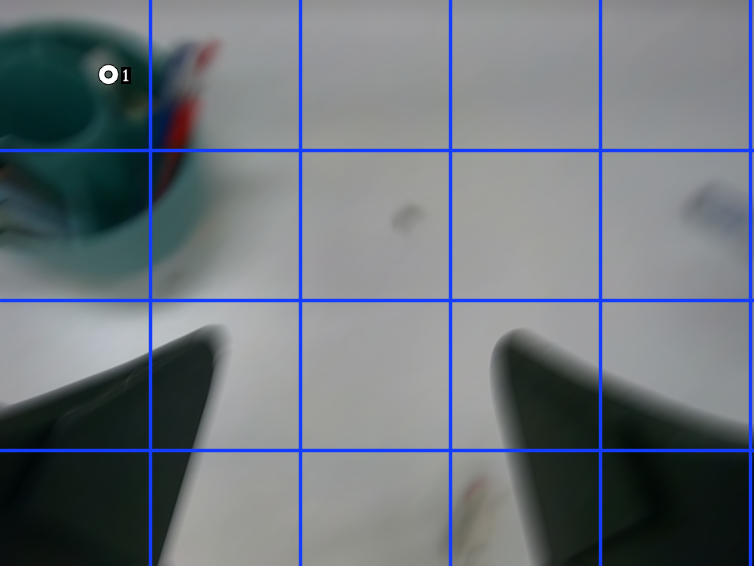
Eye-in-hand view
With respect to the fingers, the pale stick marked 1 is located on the left.
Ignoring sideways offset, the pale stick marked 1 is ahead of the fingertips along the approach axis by 20.0 cm.
